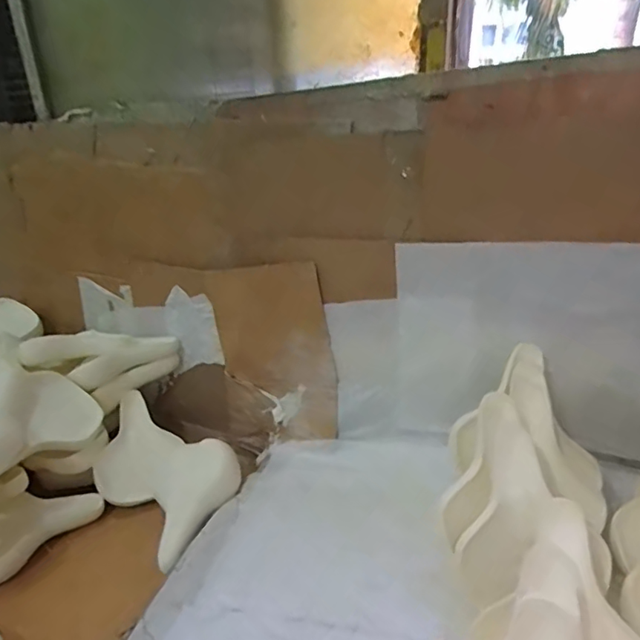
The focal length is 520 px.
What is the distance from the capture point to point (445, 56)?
3.007 ft

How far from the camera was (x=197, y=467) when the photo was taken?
106.0 centimetres

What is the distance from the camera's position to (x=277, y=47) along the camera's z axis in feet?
3.432

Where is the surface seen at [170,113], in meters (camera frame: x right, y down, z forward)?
(-0.338, -0.465, 1.170)

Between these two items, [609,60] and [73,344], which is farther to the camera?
[73,344]

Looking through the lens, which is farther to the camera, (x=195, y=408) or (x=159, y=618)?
(x=195, y=408)

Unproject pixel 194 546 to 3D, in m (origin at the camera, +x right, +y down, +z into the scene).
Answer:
(-0.224, 0.406, 0.928)

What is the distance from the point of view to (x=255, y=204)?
109.3cm

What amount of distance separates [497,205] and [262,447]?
0.742 metres

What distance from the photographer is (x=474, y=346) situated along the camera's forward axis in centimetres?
96.8

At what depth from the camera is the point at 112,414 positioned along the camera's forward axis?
1.238 meters

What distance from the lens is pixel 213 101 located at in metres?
1.112

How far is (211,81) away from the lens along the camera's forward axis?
1083mm

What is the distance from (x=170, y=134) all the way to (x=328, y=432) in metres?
0.726

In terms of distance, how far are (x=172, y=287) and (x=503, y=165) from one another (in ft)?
2.558

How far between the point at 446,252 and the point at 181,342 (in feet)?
2.227

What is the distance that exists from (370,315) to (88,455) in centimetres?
67.9

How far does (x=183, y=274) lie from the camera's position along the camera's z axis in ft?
4.002

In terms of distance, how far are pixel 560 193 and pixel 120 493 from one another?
41.10 inches

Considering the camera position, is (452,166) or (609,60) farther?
(452,166)

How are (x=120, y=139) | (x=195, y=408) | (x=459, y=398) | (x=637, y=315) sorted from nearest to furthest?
(x=637, y=315), (x=459, y=398), (x=120, y=139), (x=195, y=408)

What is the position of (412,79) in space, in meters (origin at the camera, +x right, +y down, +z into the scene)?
(0.158, -0.411, 0.884)

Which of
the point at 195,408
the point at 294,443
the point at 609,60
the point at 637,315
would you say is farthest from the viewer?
the point at 195,408
